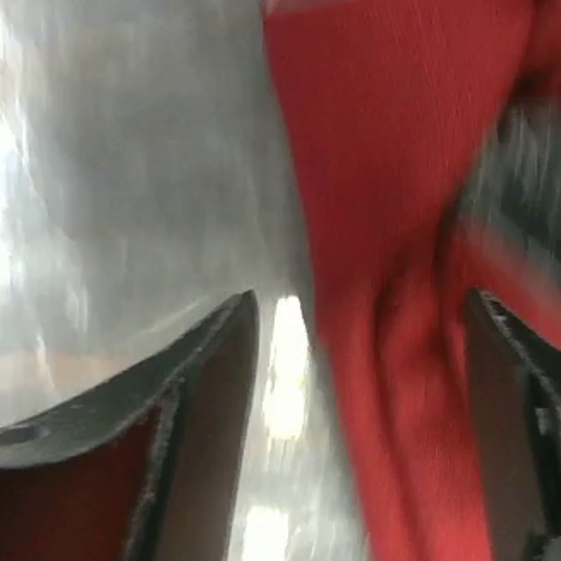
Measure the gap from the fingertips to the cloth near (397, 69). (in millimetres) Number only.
55
